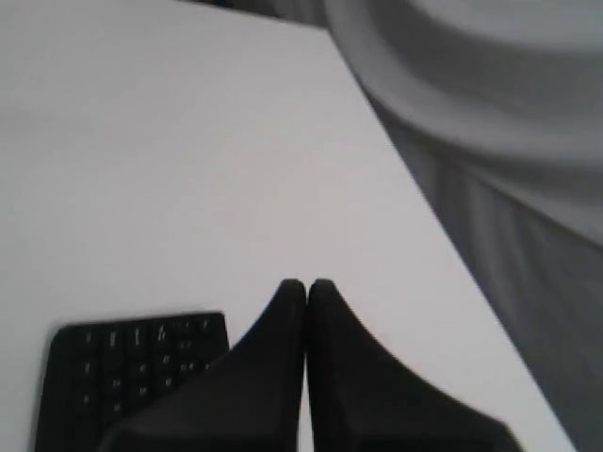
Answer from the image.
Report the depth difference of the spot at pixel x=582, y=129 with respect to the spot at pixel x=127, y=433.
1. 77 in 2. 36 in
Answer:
2. 36 in
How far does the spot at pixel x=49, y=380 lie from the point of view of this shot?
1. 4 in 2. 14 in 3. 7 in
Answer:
2. 14 in
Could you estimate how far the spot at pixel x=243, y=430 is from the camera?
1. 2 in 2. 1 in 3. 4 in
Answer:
1. 2 in
